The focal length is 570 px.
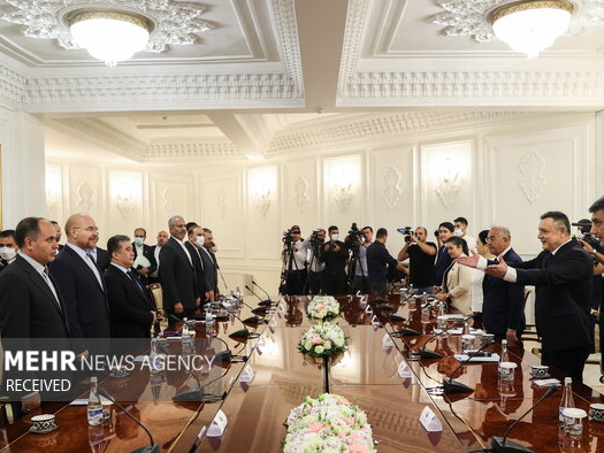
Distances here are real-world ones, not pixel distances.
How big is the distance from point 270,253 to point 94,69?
18.1 feet

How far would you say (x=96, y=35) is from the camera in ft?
14.5

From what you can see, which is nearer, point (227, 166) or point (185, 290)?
point (185, 290)

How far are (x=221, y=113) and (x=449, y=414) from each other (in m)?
5.09

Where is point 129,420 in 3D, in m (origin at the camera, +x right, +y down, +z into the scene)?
(-0.66, 0.74, 2.18)

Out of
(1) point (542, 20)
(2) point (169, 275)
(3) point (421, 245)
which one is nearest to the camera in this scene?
(1) point (542, 20)

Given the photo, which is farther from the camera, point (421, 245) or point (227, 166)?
point (227, 166)

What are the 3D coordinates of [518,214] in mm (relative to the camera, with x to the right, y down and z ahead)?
(2896, -162, 7475)

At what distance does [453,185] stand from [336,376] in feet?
19.7

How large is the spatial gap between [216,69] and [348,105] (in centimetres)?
149

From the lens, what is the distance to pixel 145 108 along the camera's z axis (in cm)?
627

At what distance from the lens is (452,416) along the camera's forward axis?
2.13 meters

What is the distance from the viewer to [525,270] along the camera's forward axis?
10.7ft

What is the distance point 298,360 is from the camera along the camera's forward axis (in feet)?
9.94

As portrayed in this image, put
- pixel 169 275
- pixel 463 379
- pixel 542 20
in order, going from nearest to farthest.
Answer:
1. pixel 463 379
2. pixel 542 20
3. pixel 169 275

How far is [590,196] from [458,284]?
2.69 meters

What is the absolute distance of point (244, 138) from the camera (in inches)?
347

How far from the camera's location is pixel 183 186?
476 inches

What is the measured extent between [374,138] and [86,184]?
18.7ft

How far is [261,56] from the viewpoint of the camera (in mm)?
5833

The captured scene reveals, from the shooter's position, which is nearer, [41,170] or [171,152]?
[41,170]

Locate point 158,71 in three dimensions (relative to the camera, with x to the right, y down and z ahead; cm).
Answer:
(-154, -166, 613)

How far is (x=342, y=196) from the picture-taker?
384 inches
